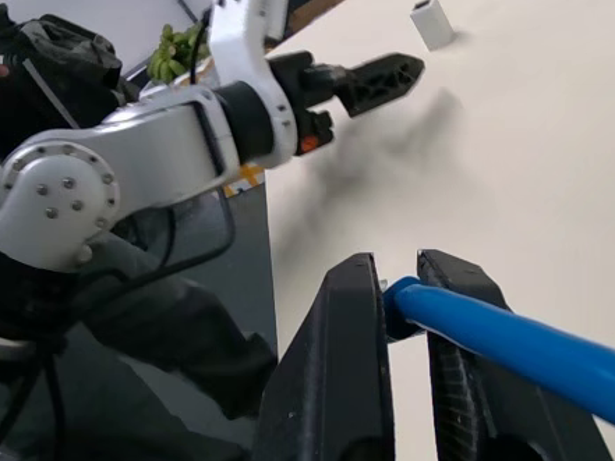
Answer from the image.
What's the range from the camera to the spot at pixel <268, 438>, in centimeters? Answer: 6.4 cm
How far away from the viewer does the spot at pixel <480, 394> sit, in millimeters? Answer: 61 mm
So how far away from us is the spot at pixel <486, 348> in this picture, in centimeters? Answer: 6.1 cm
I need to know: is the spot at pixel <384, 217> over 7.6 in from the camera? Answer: yes
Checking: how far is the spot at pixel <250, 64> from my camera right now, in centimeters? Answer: 32.1 cm
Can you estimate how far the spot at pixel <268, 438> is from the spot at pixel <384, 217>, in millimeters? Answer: 268 mm
